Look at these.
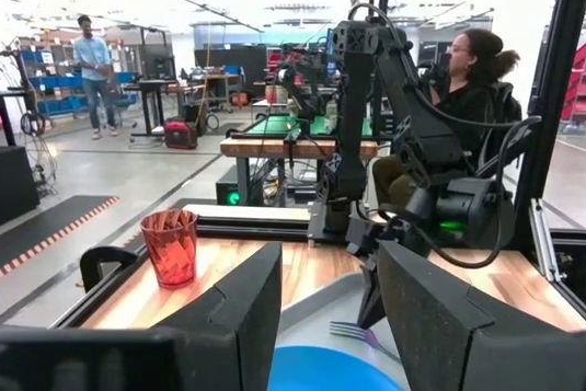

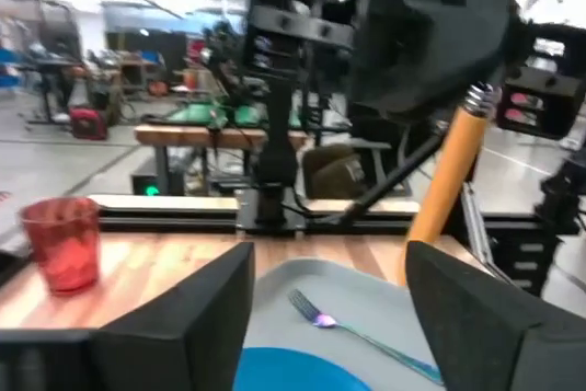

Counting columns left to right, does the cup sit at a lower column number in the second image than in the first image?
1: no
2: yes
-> 2
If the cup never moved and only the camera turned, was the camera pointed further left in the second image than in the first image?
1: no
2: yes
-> 1
